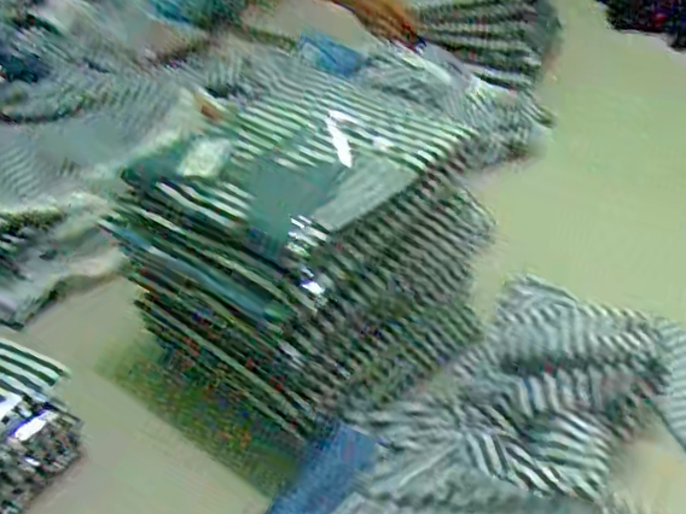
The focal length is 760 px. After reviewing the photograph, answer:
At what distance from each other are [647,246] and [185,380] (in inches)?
31.92

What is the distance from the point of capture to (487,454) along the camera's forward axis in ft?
2.32

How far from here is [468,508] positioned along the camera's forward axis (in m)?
0.68

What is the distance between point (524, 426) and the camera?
0.71 metres

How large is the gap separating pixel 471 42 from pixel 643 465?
1.00 meters

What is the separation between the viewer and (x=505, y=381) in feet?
2.44

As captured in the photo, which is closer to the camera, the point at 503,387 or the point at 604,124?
the point at 503,387

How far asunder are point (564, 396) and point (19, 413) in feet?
1.66

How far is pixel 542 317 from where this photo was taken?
0.81m

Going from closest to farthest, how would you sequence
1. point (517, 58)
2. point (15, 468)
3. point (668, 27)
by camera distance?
point (15, 468), point (517, 58), point (668, 27)

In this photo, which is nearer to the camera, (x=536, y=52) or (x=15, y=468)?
(x=15, y=468)

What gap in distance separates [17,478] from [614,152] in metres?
1.00

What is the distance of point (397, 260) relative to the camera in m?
0.75

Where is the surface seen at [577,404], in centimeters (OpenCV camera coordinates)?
(21.7, 13.7, 70.0)

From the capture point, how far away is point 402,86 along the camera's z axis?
112.3 centimetres

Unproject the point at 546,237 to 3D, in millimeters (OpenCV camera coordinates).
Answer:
(347, -34, 1293)

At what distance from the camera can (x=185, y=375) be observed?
85.5 cm

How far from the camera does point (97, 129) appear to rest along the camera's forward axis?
1236mm

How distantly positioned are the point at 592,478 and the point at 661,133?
0.76m

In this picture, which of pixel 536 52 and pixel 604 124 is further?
pixel 536 52

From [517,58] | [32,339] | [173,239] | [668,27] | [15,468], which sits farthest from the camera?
[668,27]

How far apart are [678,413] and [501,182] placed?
0.57 metres

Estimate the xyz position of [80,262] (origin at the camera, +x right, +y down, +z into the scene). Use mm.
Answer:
(-335, 7, 983)
